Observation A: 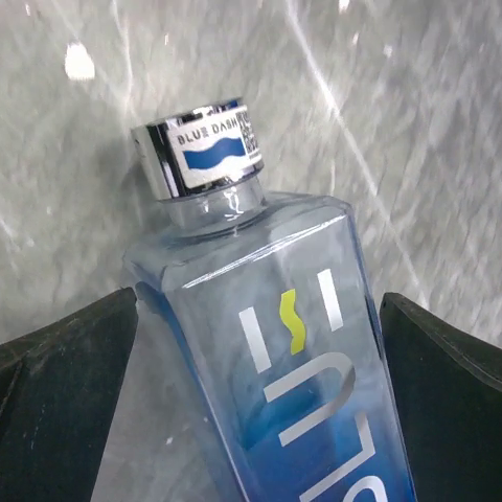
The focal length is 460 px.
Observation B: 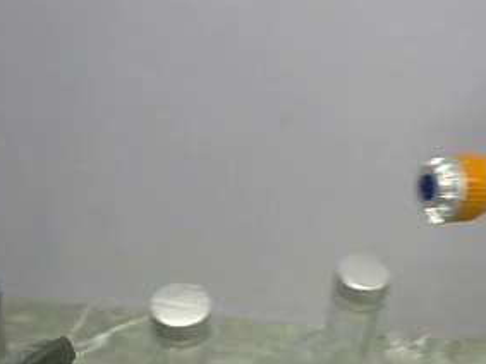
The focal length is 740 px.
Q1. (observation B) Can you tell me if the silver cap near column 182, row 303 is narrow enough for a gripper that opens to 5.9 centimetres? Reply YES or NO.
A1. YES

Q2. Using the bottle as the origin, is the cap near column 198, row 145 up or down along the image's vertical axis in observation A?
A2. up

